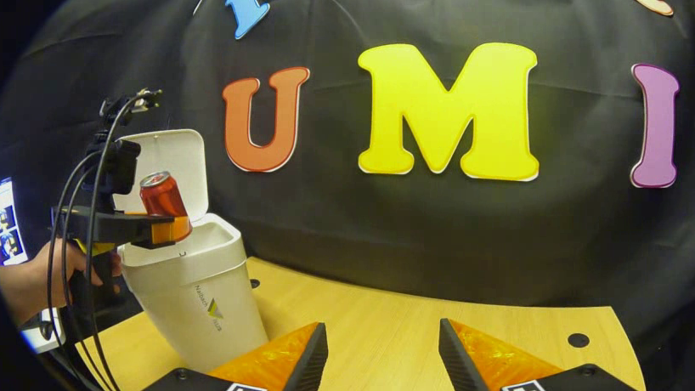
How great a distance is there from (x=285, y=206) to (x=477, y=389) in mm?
635

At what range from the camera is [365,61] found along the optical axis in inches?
20.11

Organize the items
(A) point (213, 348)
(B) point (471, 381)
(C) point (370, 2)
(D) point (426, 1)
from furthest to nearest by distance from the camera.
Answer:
(C) point (370, 2) → (D) point (426, 1) → (A) point (213, 348) → (B) point (471, 381)

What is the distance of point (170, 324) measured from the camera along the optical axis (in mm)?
275

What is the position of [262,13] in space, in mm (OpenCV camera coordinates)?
(-278, -611, 606)

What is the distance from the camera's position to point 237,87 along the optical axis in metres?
0.671

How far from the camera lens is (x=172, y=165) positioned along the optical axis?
17.47 inches

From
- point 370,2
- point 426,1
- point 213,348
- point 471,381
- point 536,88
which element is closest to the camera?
point 471,381

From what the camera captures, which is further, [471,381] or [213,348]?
[213,348]

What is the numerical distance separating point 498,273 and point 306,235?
0.461 metres

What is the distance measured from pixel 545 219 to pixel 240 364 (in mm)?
524

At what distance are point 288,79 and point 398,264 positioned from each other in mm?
559

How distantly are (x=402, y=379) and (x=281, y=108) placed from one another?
0.690 metres

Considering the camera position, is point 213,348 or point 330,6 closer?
point 213,348

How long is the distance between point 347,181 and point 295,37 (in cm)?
43.8

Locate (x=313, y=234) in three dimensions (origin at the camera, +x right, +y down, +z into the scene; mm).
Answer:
(-85, 106, 652)

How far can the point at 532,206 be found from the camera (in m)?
0.415

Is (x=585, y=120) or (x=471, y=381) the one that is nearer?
(x=471, y=381)

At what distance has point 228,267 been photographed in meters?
0.334

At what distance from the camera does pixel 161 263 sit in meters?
0.263

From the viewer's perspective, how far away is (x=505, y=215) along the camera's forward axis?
0.444m

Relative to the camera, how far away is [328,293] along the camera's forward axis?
2.122ft

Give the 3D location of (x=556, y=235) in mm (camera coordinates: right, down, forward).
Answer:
(400, 85, 405)
